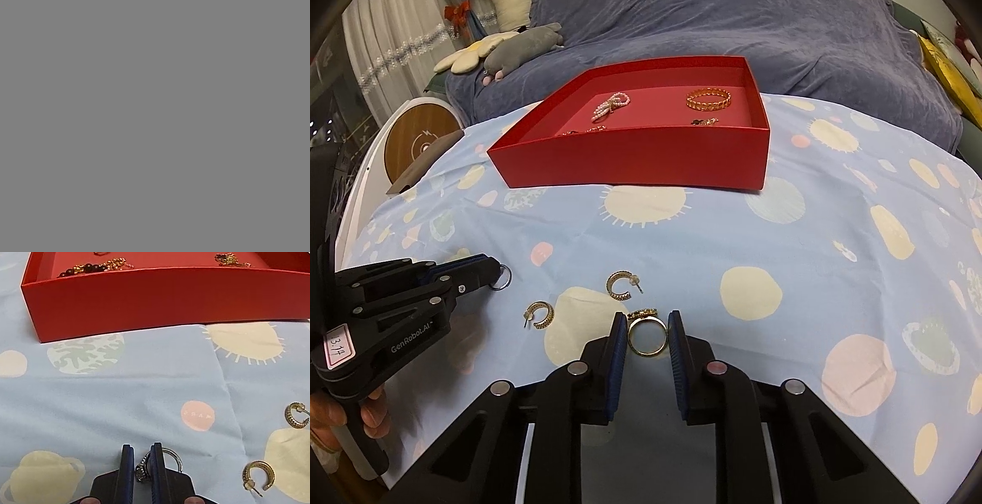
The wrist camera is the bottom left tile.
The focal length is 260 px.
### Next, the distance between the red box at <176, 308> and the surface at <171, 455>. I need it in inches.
Around 3.8 in

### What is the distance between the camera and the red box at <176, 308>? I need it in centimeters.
Around 17.3 cm

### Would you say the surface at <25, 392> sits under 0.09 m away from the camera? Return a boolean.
False

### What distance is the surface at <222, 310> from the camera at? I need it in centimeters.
Around 18.3 cm

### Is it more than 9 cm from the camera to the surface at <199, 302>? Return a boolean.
True

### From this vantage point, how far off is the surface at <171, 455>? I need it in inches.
Around 5.1 in

